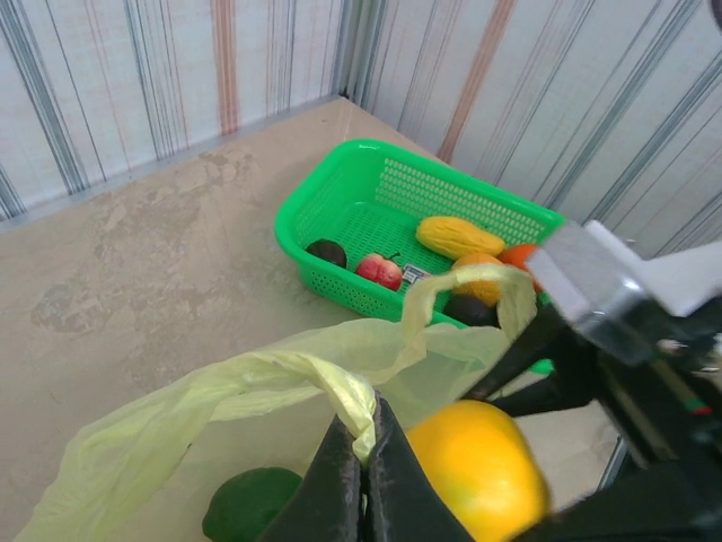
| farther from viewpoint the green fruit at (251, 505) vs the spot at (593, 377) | green fruit at (251, 505) |
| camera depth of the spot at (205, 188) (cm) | 66 |
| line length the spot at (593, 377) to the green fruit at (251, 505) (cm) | 28 |
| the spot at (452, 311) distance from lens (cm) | 53 |
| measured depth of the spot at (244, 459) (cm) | 42 |
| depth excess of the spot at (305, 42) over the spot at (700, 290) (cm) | 67 |
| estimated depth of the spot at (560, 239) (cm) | 16 |
